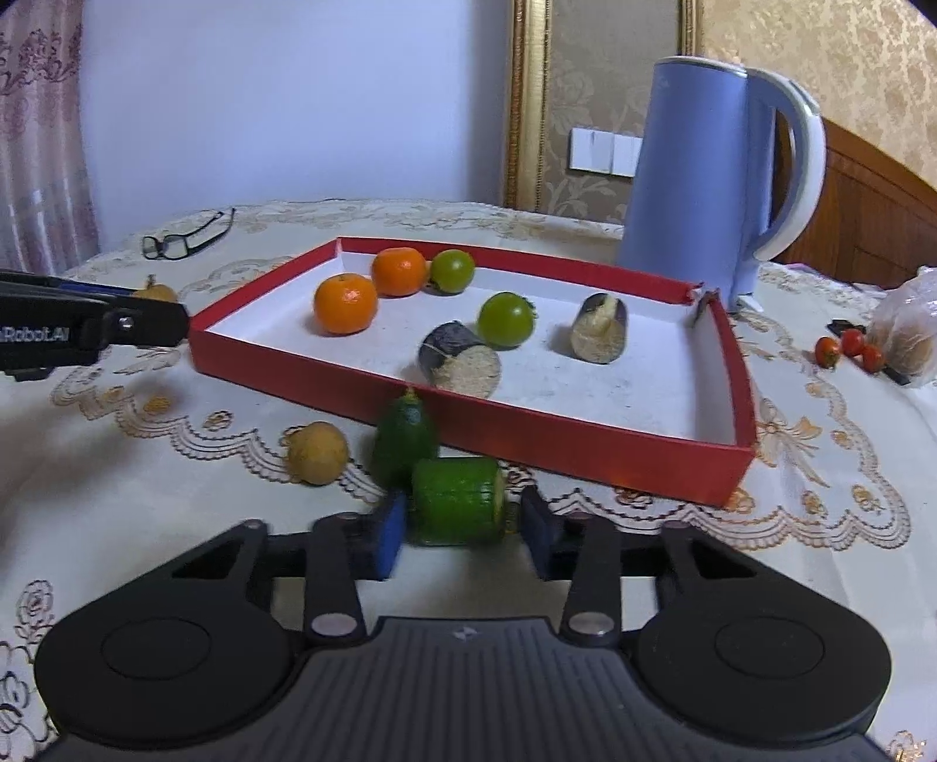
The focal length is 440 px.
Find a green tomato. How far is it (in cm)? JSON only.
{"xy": [505, 318], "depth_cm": 25.7}
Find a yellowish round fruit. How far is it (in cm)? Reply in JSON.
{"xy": [317, 456], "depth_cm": 16.8}
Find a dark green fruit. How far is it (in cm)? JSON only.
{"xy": [408, 438], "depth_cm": 16.8}
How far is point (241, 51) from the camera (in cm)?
72.5
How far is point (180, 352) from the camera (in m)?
0.264
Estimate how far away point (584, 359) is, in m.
0.260
